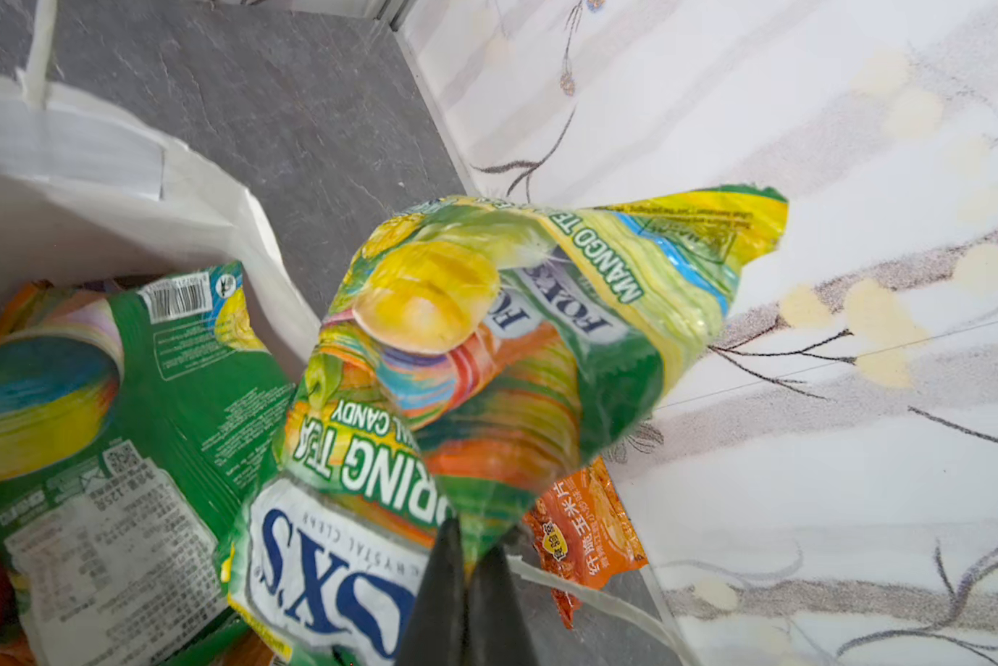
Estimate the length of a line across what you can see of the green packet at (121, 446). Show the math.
True span ~ 13.9 cm
Endpoints: (46, 315), (232, 641)
Span in pixels = sqrt((232 - 46)**2 + (641 - 315)**2) = 375 px
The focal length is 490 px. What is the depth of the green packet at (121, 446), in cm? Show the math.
Distance = focal length * true span / span in pixels = 490 * 13.9 / 375 = 18.2 cm
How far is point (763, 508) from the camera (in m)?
0.511
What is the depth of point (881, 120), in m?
0.384
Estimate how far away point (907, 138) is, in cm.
37.6
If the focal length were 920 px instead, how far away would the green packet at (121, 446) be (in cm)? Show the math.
Distance = focal length * true span / span in pixels = 920 * 13.9 / 375 = 34.1 cm
